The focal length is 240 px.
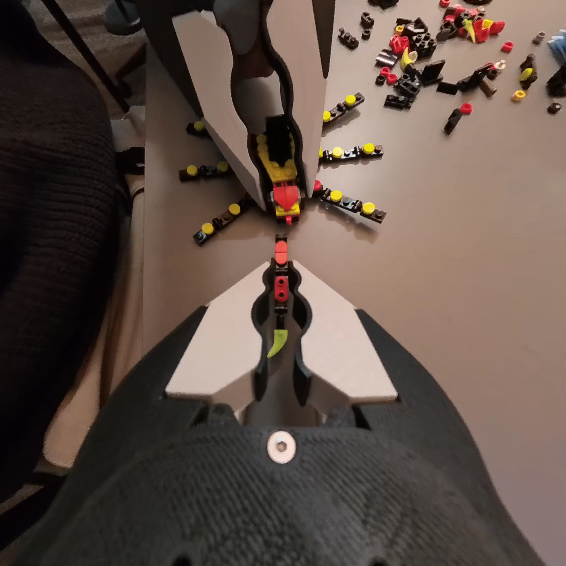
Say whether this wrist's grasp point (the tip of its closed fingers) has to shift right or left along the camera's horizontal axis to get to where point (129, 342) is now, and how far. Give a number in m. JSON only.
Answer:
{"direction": "left", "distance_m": 0.118}

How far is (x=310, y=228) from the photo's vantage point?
0.175 meters

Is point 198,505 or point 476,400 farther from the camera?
point 476,400

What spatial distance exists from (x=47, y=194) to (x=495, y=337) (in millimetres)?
288

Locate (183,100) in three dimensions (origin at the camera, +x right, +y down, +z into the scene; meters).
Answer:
(-0.089, -0.163, 0.212)

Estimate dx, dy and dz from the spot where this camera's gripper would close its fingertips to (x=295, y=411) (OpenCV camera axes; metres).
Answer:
(0.007, 0.092, -0.010)

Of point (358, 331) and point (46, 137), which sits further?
point (46, 137)

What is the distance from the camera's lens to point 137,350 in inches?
7.06

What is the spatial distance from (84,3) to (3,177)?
7.242 ft

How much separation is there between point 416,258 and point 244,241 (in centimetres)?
12.2

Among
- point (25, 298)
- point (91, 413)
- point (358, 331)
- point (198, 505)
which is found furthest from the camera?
point (91, 413)

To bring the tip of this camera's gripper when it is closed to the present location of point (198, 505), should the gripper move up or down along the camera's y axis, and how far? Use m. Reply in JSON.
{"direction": "down", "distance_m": 0.054}

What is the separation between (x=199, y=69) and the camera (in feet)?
0.409

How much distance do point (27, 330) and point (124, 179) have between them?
0.497 ft

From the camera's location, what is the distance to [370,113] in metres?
0.199

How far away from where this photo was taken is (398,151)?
0.189 meters

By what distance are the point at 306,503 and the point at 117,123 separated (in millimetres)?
393

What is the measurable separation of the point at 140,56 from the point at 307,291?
1.510 metres

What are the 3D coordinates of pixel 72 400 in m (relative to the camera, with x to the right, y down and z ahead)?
(-0.150, 0.084, 0.169)

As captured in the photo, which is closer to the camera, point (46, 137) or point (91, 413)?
point (46, 137)

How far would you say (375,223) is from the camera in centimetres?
17.4

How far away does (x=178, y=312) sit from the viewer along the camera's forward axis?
0.533 feet

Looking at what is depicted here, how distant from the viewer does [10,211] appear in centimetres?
12.9

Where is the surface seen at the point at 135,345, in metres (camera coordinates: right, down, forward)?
(-0.112, 0.048, 0.181)

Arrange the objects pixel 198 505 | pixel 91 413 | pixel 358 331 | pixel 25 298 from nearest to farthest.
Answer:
pixel 198 505
pixel 358 331
pixel 25 298
pixel 91 413

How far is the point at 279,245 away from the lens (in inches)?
5.98

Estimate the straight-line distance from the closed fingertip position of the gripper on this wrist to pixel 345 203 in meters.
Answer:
0.063
